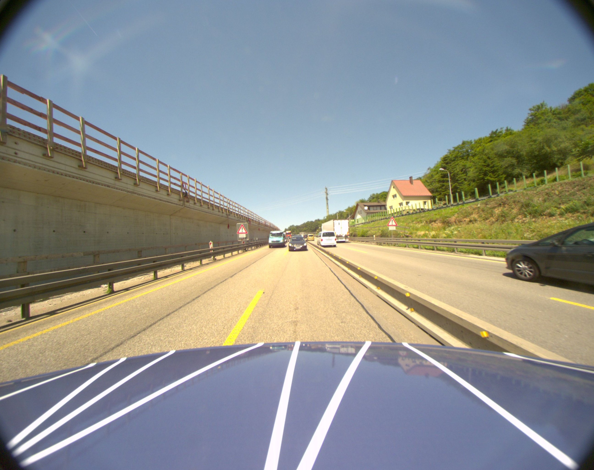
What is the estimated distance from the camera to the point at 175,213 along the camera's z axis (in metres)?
15.3

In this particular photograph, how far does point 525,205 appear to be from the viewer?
1616 centimetres

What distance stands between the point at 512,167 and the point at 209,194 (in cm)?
5516

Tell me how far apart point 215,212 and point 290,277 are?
15952 mm

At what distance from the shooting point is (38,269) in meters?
7.47

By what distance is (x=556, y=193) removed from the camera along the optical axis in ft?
50.2

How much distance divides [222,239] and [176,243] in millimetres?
9648

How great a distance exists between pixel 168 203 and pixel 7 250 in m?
7.44

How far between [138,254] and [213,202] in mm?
9718

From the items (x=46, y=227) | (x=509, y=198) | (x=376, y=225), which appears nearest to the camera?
(x=46, y=227)

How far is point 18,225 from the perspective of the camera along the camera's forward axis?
700 centimetres

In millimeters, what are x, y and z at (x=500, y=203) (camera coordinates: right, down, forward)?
(18104, -3006, 18637)

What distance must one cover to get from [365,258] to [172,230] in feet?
46.2

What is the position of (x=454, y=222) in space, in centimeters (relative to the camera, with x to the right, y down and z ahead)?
(1719, -164, 2301)

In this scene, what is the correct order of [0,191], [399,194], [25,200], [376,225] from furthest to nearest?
[399,194]
[376,225]
[25,200]
[0,191]

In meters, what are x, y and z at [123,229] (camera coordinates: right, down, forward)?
(-9.39, -0.43, 11.21)

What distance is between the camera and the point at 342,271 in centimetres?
896

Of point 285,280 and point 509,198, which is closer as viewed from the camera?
point 285,280

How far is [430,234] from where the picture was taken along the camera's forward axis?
69.8 ft

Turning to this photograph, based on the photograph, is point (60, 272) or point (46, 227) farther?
point (46, 227)

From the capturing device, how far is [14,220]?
6.90m

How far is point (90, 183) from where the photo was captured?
8478mm

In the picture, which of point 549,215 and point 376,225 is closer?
point 549,215
